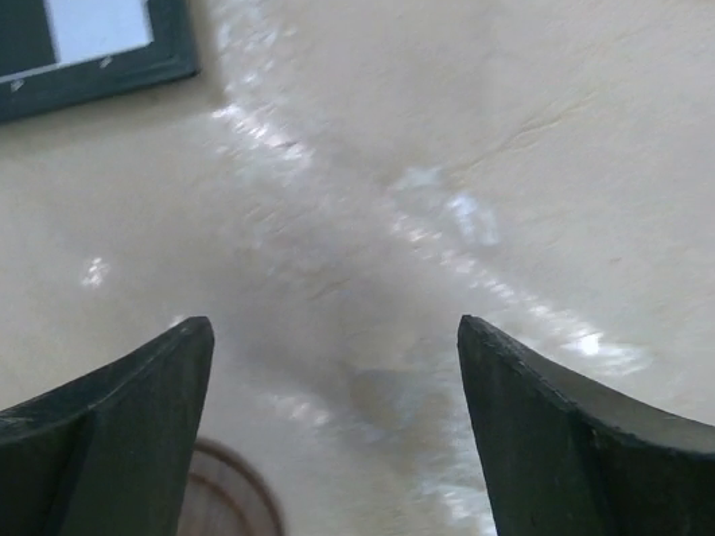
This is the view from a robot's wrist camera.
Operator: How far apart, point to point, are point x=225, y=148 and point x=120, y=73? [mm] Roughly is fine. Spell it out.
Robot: forty-seven millimetres
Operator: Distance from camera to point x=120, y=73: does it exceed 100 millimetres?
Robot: yep
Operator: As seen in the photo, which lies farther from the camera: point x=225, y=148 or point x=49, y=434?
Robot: point x=225, y=148
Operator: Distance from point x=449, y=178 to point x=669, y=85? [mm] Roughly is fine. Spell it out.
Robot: ninety-two millimetres
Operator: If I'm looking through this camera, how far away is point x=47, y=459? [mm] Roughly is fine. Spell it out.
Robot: sixty-five millimetres
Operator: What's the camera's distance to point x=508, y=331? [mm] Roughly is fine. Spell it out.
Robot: two hundred nine millimetres
